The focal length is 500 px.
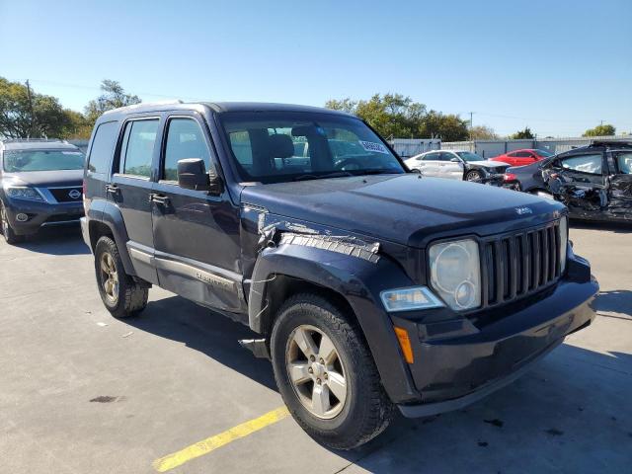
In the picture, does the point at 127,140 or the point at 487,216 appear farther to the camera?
the point at 127,140

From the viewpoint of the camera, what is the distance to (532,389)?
3447 mm

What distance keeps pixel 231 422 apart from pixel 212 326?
1809 mm

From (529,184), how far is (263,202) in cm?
875

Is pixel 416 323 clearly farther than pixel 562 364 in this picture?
No

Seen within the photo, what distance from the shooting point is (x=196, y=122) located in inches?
148

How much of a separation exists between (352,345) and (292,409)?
0.77 meters

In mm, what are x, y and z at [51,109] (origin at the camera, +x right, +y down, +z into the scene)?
(-30221, -14630, 57625)

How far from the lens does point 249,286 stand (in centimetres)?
323

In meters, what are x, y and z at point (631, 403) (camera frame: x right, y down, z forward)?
(2.02, 1.07, 3.23)

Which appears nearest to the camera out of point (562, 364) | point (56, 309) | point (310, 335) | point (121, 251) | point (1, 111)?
point (310, 335)

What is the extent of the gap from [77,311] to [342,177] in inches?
140

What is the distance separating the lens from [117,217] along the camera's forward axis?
4691 mm

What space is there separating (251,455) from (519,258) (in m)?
1.85

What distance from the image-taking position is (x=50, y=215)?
29.5 ft

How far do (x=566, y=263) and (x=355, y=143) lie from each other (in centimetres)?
187

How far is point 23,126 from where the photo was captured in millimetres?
57375

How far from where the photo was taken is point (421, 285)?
236 cm

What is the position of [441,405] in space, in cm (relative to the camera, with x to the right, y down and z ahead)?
(59, 79, 237)

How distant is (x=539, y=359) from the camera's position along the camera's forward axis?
2727mm

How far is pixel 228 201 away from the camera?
335 centimetres

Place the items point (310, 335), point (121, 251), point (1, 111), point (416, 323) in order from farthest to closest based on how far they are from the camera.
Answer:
1. point (1, 111)
2. point (121, 251)
3. point (310, 335)
4. point (416, 323)

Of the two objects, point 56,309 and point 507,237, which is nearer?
point 507,237
